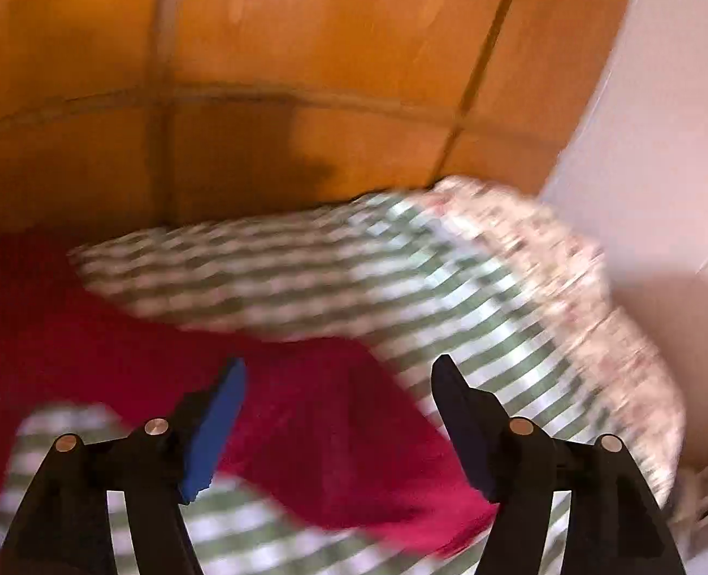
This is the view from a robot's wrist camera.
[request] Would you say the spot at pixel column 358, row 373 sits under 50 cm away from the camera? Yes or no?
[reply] yes
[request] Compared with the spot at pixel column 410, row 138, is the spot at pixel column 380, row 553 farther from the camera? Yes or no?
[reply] no
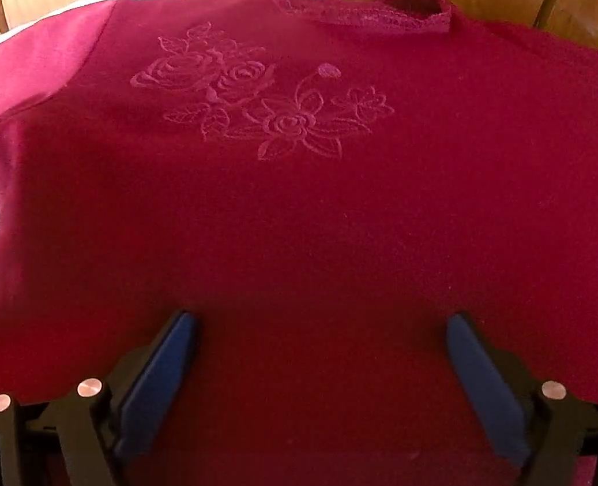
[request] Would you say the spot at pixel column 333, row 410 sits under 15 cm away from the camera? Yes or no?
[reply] yes
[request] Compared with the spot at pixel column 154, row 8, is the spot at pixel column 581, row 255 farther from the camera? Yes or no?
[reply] no
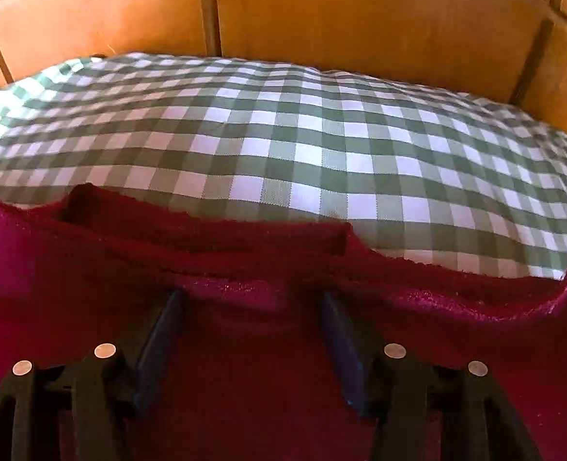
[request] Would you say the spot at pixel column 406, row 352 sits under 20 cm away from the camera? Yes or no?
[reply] yes
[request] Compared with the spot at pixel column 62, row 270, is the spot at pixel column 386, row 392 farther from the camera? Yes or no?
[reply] no
